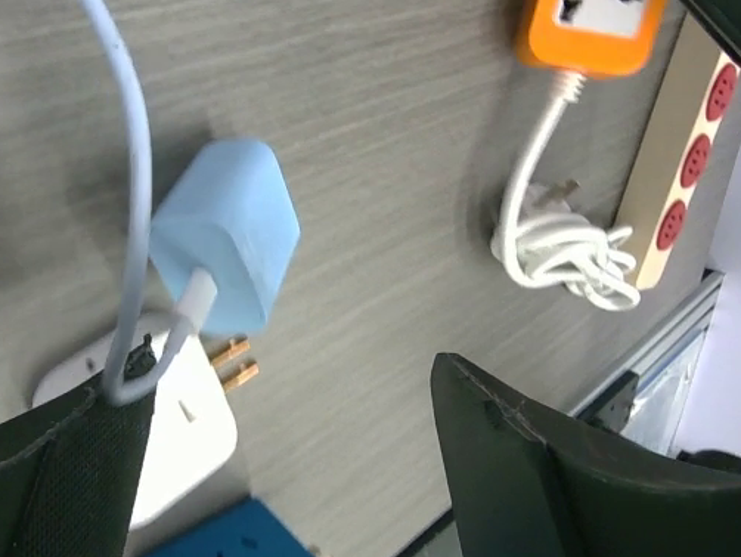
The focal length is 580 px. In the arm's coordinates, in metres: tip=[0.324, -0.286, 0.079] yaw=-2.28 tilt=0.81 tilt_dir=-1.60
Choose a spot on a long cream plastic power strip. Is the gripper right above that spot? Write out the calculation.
Long cream plastic power strip: pixel (698, 84)
Spot straight below the gripper: (241, 319)
Error right in the picture ≈ 0.351 m
Error up in the picture ≈ 0.049 m
Picture right, in the arm's axes = (cos(yaw), sin(yaw)) = (cos(-2.28), sin(-2.28)) = (-0.651, -0.759)
Picture up, in the arm's axes = (-sin(yaw), cos(yaw)) = (0.759, -0.651)
Move = error right · picture right + error up · picture up = 0.351 · (-0.651, -0.759) + 0.049 · (0.759, -0.651) = (-0.191, -0.298) m
Goal = tip + move = (0.324, -0.286) + (-0.191, -0.298) = (0.133, -0.584) m
Length of the move = √((-0.191)² + (-0.298)²) = 0.354 m
Lined up (within 0.02 m)? 0.354 ≥ 0.02, so no
